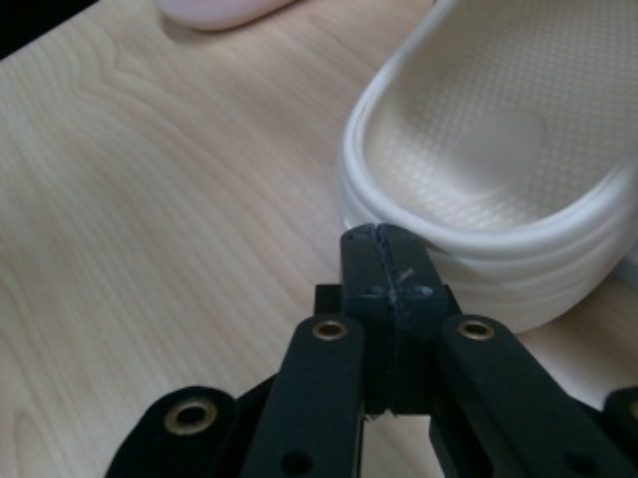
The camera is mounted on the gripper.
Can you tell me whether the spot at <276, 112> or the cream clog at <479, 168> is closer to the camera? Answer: the cream clog at <479, 168>
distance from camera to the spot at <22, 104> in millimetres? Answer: 285mm
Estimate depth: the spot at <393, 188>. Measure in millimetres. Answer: 149mm
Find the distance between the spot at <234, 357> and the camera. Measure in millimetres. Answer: 162mm
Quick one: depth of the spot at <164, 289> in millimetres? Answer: 185mm
